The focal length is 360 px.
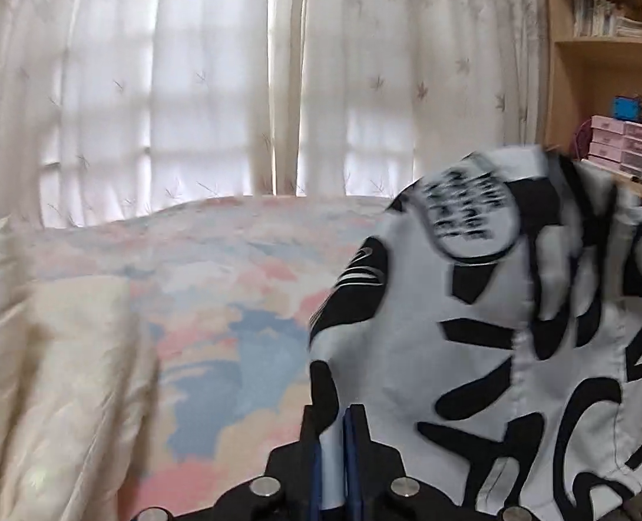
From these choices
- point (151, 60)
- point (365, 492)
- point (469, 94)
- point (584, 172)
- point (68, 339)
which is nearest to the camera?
point (365, 492)

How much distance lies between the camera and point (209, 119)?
3.380ft

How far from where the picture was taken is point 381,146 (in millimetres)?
1227

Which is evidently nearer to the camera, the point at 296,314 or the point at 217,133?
the point at 296,314

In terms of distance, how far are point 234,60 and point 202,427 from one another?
104.0cm

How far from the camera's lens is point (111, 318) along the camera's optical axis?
258mm

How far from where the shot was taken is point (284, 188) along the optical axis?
3.918 ft

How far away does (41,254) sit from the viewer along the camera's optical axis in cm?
66.8

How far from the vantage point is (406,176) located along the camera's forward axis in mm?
1306

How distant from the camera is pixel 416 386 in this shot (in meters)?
0.132

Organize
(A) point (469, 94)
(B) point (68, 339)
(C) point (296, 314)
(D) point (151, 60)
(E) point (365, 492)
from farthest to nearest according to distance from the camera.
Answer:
(A) point (469, 94) > (D) point (151, 60) > (C) point (296, 314) > (B) point (68, 339) > (E) point (365, 492)

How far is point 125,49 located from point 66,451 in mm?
1128

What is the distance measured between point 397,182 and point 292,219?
598 mm

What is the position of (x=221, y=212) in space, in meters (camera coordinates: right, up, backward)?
(-0.257, 0.129, -0.919)

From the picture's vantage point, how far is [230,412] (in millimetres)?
297

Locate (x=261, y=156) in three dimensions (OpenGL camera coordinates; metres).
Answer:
(-0.187, 0.337, -1.127)

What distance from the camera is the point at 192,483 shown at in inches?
8.75

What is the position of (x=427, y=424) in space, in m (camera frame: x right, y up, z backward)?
(0.042, -0.063, -0.127)

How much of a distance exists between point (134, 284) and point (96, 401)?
1.221 ft

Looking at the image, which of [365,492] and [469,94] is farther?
[469,94]

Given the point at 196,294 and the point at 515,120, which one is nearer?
the point at 196,294

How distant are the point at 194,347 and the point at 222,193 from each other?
2.749 feet

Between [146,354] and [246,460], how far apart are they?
0.128m
